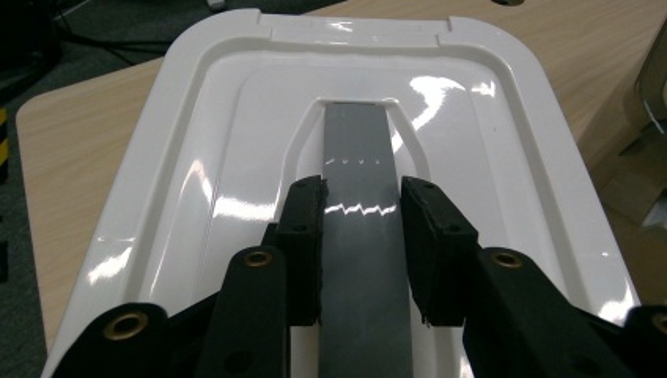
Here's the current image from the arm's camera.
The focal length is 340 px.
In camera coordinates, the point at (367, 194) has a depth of 0.10 metres.
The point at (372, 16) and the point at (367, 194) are 0.37 metres apart.
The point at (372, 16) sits 0.41 metres from the camera.
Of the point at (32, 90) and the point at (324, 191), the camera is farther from the point at (32, 90).
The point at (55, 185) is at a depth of 0.26 metres.
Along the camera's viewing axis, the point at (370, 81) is 0.15 metres out.
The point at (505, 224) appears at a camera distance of 0.11 metres.
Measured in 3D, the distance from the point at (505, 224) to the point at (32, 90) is 1.61 metres.
